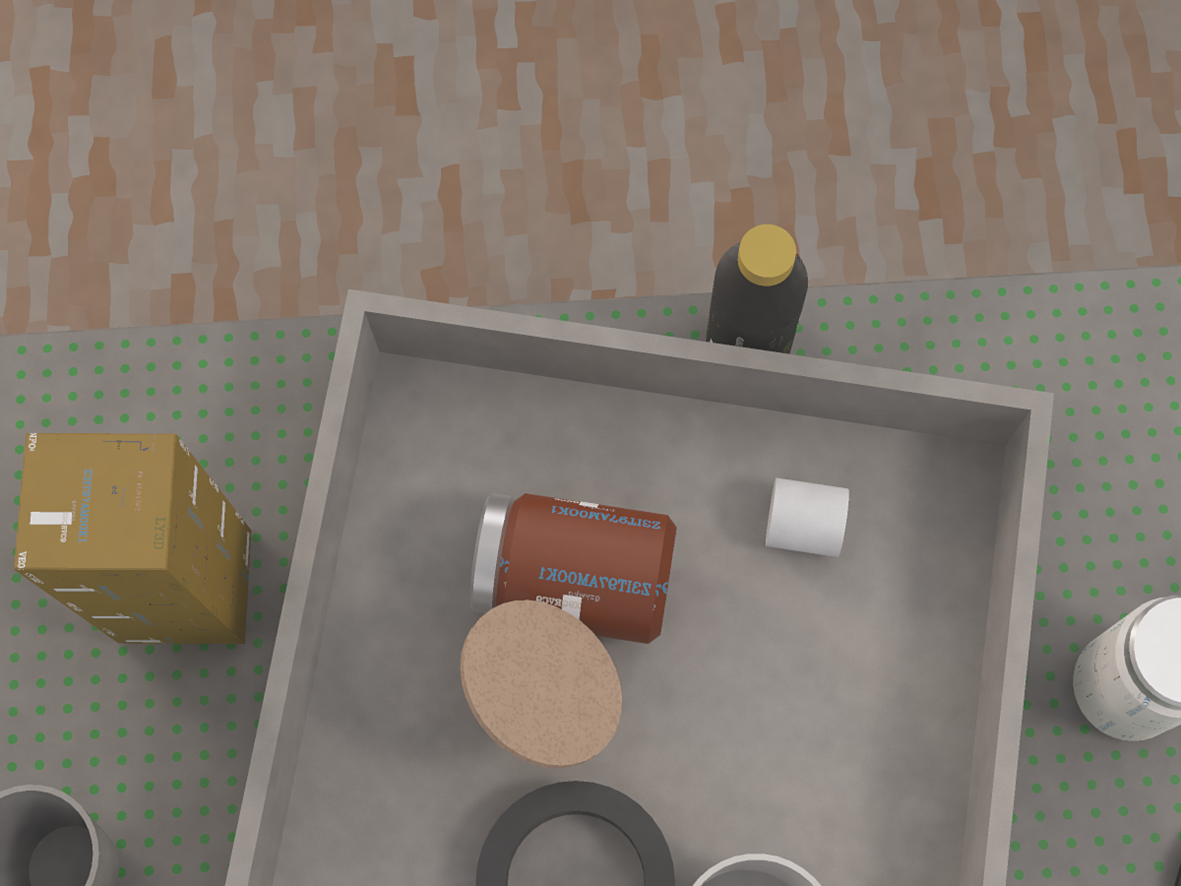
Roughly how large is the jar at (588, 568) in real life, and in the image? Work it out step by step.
Real span ≈ 10.7 cm
Edge pixels: (474, 551), (669, 581)
Apparent span = √((669 - 474)² + (581 - 551)²) = 197 px
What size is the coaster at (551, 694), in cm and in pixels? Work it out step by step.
Real span ≈ 9.4 cm
Edge pixels: (478, 621), (603, 746)
Apparent span = √((603 - 478)² + (746 - 621)²) = 177 px
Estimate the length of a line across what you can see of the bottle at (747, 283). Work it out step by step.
Real span ≈ 5.0 cm
Edge pixels: (715, 279), (806, 293)
Apparent span = √((806 - 715)² + (293 - 279)²) = 92 px
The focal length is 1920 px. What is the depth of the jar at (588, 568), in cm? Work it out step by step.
Depth = focal length · real span / apparent span = 1920 · 10.7 / 197 = 104.3 cm
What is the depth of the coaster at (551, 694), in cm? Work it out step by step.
Depth = focal length · real span / apparent span = 1920 · 9.4 / 177 = 102.0 cm
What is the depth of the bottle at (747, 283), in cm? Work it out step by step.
Depth = focal length · real span / apparent span = 1920 · 5.0 / 92 = 104.3 cm
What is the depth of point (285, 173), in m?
2.184
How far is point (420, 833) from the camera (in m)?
1.075
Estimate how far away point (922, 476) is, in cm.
112.8
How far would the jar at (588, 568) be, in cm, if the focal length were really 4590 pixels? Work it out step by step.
Depth = focal length · real span / apparent span = 4590 · 10.7 / 197 = 249.3 cm
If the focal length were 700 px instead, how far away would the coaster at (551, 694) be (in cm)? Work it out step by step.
Depth = focal length · real span / apparent span = 700 · 9.4 / 177 = 37.2 cm
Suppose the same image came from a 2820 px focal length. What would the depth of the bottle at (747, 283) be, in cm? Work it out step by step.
Depth = focal length · real span / apparent span = 2820 · 5.0 / 92 = 153.3 cm
